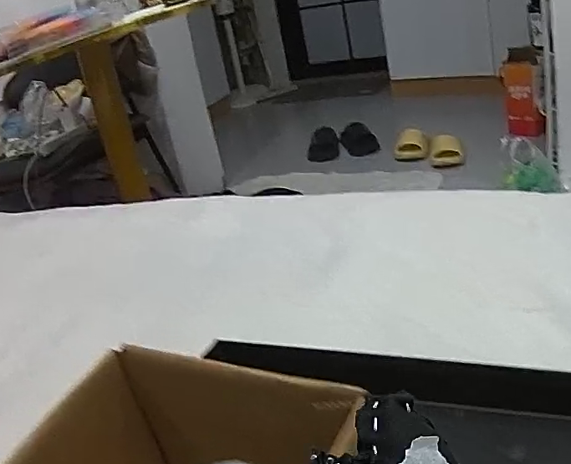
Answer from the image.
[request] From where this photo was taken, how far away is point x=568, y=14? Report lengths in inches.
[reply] about 46.8 in
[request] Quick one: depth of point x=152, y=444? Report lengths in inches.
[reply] about 12.4 in
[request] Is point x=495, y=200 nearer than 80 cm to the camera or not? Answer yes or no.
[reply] yes
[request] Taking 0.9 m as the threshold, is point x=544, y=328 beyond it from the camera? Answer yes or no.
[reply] no
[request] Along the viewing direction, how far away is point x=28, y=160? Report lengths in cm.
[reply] about 139.8 cm
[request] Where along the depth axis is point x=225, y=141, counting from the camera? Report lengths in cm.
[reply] about 247.9 cm
